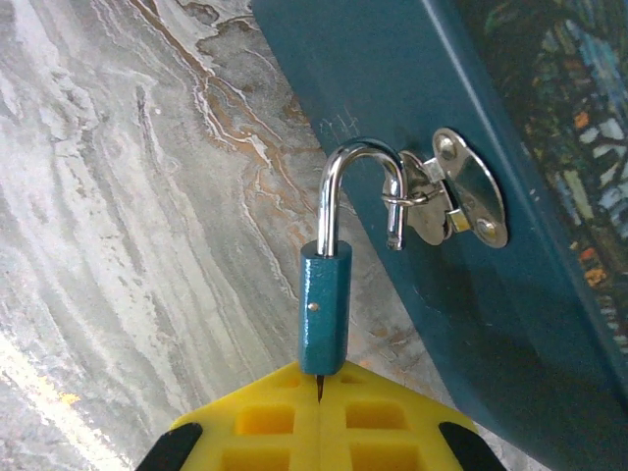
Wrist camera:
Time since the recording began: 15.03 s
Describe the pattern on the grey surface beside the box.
Marble-like veins and streaks
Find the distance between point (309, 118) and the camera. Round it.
It's roughly 12 centimetres from the lens.
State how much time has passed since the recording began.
15.03 s
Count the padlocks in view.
One
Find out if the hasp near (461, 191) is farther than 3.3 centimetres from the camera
yep
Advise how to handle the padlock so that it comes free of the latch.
Ease the shackle out of the metal loop
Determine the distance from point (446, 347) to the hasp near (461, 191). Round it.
Straight line: 6 centimetres.
